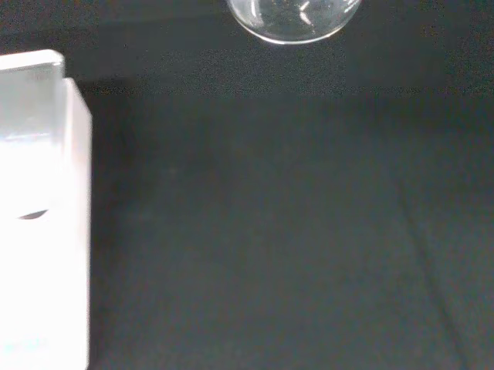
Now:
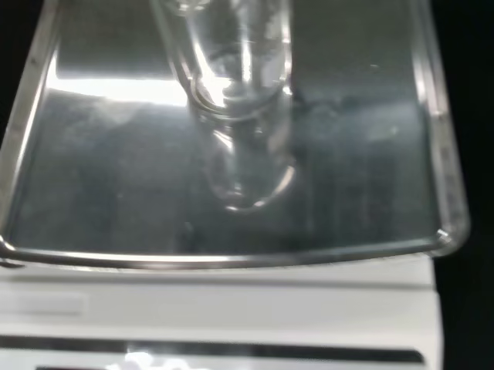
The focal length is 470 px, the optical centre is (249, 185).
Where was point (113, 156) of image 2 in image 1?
out of view
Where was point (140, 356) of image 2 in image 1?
out of view
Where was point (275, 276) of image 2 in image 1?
out of view
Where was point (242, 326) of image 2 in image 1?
out of view
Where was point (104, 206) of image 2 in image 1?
out of view
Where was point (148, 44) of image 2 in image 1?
out of view
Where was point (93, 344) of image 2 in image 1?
out of view
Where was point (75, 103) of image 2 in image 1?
out of view
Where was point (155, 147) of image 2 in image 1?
out of view
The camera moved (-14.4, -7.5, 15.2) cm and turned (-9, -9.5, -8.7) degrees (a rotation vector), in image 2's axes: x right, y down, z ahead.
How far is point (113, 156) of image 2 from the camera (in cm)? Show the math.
Match in image 1: out of view, so can't triangulate
Depth by eye: about 20.3 cm
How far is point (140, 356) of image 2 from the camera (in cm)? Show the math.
Match in image 1: out of view, so can't triangulate
Depth by eye: about 18.5 cm
